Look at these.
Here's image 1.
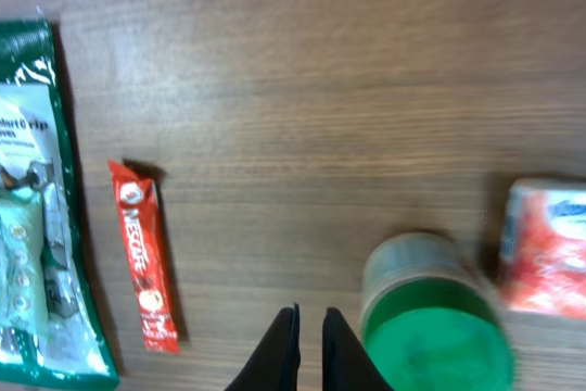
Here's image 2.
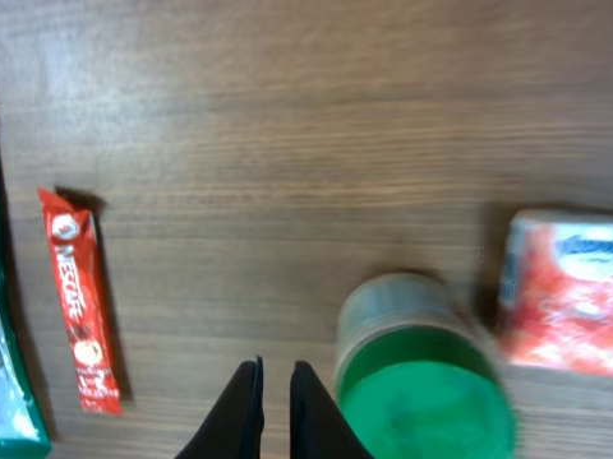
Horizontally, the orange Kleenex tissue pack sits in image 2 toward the right.
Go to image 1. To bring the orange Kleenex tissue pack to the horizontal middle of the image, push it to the left.
